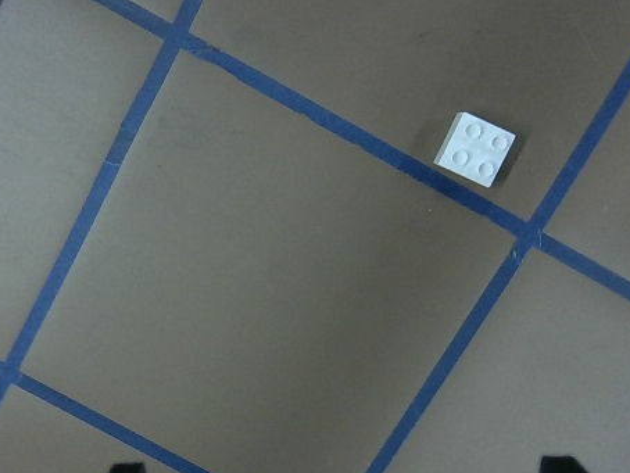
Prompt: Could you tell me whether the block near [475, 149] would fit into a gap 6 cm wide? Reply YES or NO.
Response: YES

